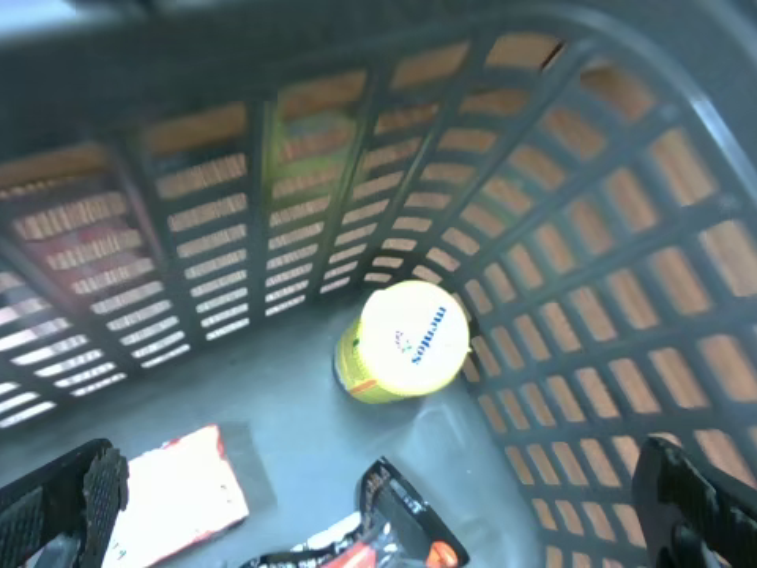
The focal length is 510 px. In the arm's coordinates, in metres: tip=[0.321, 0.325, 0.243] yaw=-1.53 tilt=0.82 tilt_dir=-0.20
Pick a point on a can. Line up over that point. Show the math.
Can: at (404, 344)
Spot straight below the gripper: (279, 460)
Offset right in the image ≈ 0.049 m
Offset up in the image ≈ 0.055 m
Image right, in the arm's axes = (cos(yaw), sin(yaw)) = (cos(-1.53), sin(-1.53)) = (0.041, -0.999)
Image up, in the arm's axes = (-sin(yaw), cos(yaw)) = (0.999, 0.041)
Move = offset right × image right + offset up × image up = 0.049 × (0.041, -0.999) + 0.055 × (0.999, 0.041) = (0.057, -0.047) m
Goal = tip + move = (0.321, 0.325) + (0.057, -0.047) = (0.378, 0.278) m
Length of the move = √(0.057² + (-0.047)²) = 0.074 m
Lined up already (within 0.02 m)? 0.074 ≥ 0.02, so no
